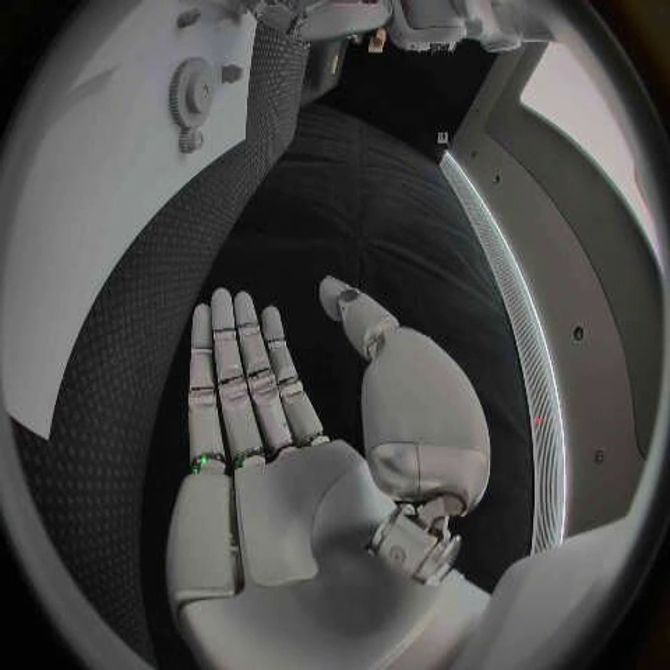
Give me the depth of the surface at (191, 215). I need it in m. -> That's 0.187 meters.
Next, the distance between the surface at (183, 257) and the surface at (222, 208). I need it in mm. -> Straight line: 117 millimeters.
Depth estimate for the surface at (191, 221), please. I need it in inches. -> Roughly 7.5 inches.
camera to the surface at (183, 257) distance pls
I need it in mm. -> That's 194 millimeters.
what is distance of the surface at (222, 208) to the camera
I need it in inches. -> Close to 10.4 inches.
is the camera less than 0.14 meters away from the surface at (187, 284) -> nope
